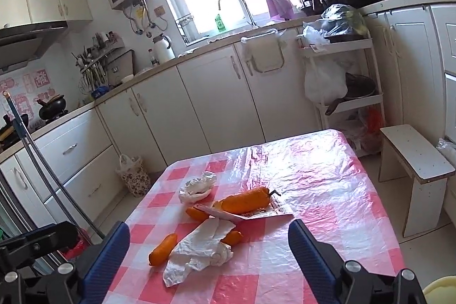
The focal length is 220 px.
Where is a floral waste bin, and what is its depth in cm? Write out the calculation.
Pixel: (134, 175)
Endpoints: (123, 181), (144, 166)
Apparent span = √((144 - 123)² + (181 - 166)²) = 26 px
Physical span ≈ 18.6 cm
Distance from the camera = focal length · physical span / apparent span = 220 · 18.6 / 26 = 157.4 cm
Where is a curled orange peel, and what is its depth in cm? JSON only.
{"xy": [162, 249], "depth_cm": 31.6}
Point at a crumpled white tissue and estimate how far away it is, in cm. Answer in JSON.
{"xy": [197, 189], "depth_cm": 42.9}
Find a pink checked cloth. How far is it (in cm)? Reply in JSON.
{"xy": [279, 299], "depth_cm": 19.7}
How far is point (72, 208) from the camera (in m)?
1.13
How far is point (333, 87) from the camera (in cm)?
79.9
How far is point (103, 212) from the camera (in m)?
1.40
